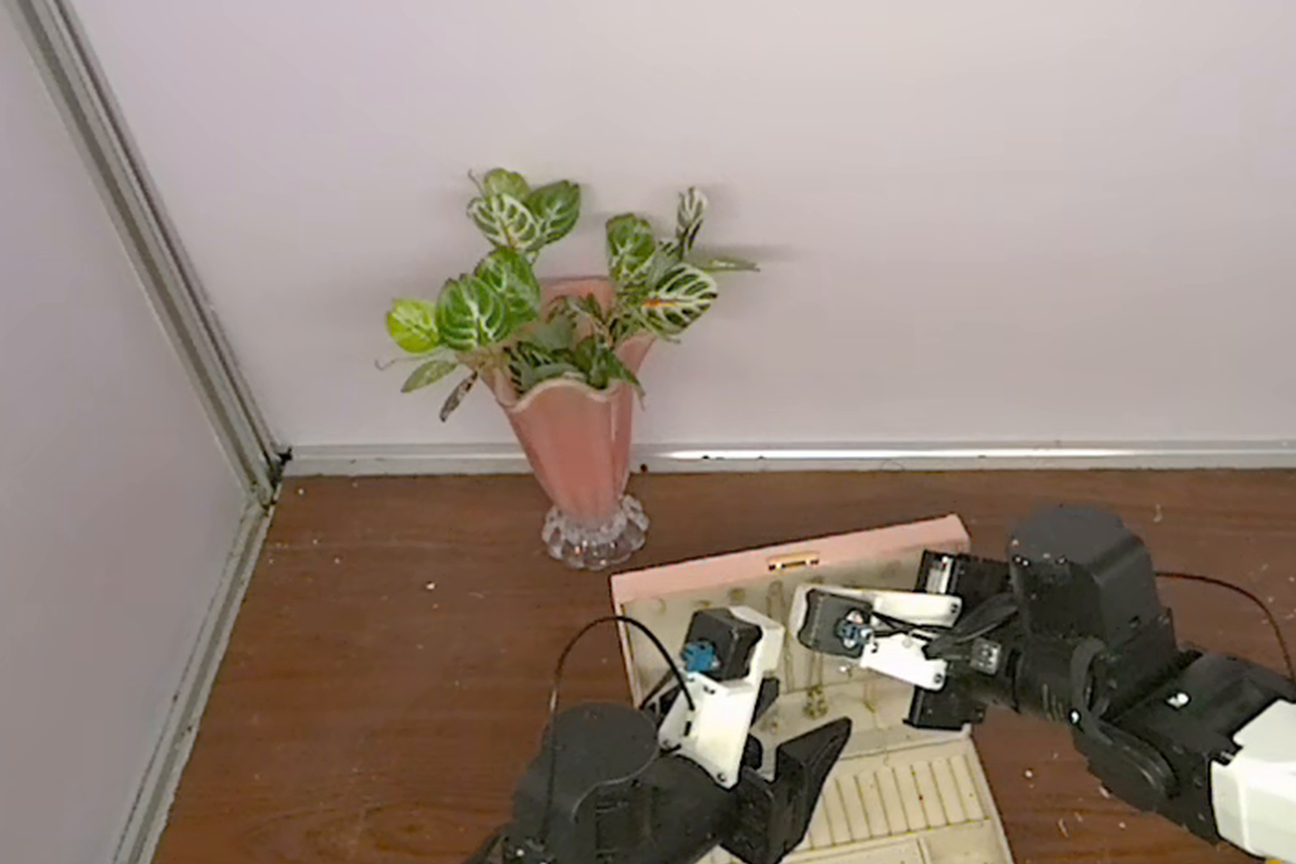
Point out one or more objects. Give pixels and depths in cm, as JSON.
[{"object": "potted plant pink vase", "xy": [564, 356], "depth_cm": 103.4}]
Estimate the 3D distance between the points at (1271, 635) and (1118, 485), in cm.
20.1
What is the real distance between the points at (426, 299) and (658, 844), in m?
0.441
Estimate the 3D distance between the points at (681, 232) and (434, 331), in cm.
19.7
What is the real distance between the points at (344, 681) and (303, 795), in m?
0.110
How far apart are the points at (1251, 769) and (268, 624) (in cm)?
85.6
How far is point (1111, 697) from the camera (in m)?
0.644
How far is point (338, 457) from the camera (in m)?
1.282
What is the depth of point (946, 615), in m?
0.735
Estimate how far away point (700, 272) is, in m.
0.963
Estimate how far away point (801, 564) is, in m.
0.837
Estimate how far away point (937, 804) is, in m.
0.929
